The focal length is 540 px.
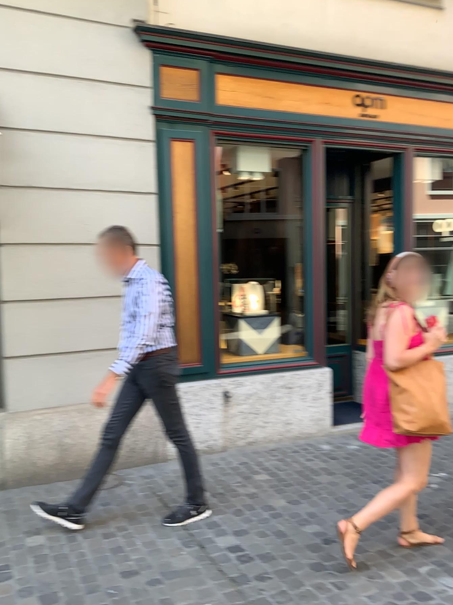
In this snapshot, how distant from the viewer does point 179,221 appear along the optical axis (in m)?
4.46

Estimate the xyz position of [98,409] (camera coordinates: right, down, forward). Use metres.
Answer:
(-0.98, 0.82, 4.15)

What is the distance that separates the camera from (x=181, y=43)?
168 inches

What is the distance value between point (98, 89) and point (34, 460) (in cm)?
278

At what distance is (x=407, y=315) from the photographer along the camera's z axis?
2.85 metres

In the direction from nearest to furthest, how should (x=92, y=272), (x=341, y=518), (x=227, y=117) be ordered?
(x=341, y=518)
(x=92, y=272)
(x=227, y=117)

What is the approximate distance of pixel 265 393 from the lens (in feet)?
15.9

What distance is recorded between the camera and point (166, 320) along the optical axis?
3.17 m

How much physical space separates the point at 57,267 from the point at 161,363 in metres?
1.35

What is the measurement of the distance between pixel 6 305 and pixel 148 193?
1.35 meters

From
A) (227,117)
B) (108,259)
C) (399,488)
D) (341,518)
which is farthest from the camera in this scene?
(227,117)

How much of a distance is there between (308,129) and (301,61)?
0.58 meters

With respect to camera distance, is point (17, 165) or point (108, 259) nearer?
point (108, 259)

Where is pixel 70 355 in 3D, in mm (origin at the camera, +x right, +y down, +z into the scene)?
(-1177, 402, 4090)

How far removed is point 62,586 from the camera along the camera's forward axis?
2718 mm

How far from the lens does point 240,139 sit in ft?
15.8

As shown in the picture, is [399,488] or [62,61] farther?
[62,61]

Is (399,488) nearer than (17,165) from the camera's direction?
Yes

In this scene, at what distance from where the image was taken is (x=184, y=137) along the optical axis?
444cm

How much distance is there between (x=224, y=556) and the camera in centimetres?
301

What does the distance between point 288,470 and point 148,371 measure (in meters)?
1.62

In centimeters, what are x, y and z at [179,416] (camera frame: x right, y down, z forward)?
(-29, 70, 334)

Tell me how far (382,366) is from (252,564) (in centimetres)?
128
